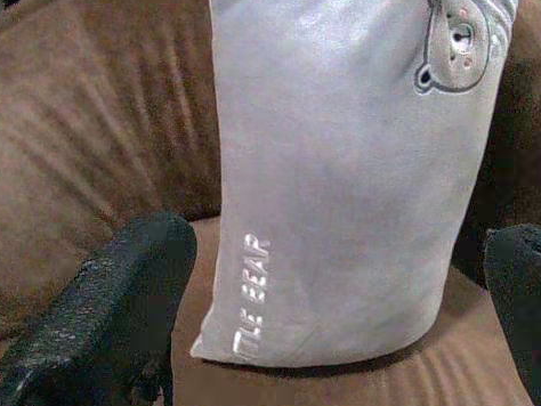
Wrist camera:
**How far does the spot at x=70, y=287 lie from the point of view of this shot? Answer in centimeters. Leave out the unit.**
7.0

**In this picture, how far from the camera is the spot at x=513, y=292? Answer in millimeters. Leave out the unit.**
87

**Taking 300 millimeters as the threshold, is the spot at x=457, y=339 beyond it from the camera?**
Yes.

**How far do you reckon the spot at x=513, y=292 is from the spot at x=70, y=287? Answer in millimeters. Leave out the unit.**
78

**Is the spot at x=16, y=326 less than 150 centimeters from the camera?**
Yes.

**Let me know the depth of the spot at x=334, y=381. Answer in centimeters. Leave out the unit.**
47.2

